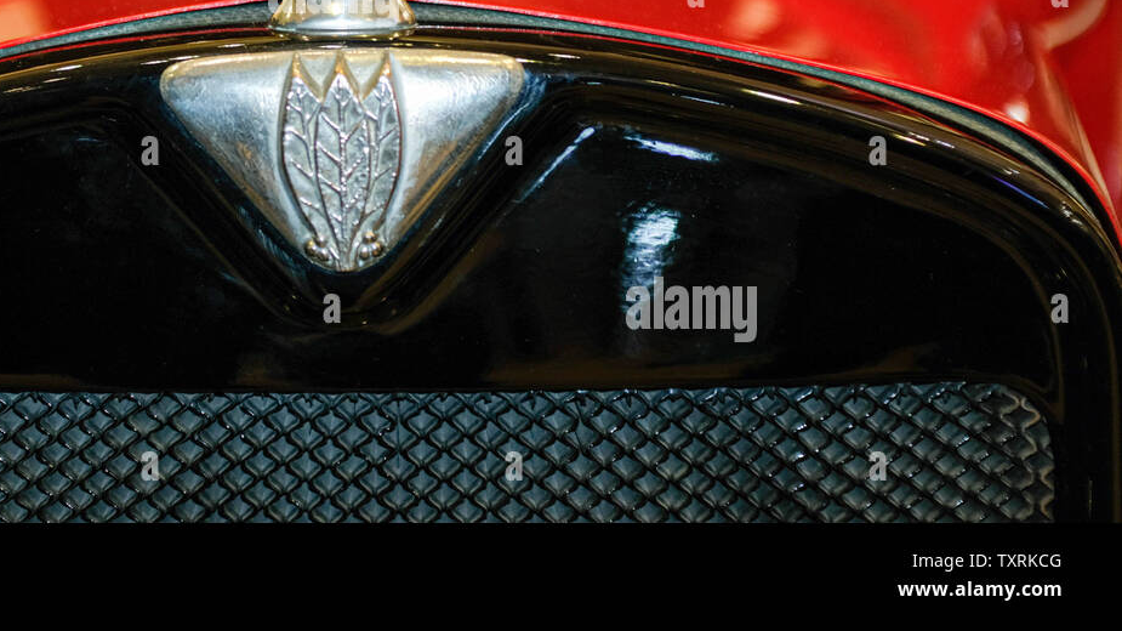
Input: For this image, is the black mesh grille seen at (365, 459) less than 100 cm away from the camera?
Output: yes
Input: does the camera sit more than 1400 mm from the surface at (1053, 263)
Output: no
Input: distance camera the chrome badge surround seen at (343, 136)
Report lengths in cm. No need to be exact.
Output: approximately 71 cm
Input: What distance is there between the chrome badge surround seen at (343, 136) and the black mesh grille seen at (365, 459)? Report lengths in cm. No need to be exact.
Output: approximately 10 cm
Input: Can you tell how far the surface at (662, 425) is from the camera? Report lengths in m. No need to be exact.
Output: approximately 0.74 m
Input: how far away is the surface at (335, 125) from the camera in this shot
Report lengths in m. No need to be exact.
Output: approximately 0.71 m
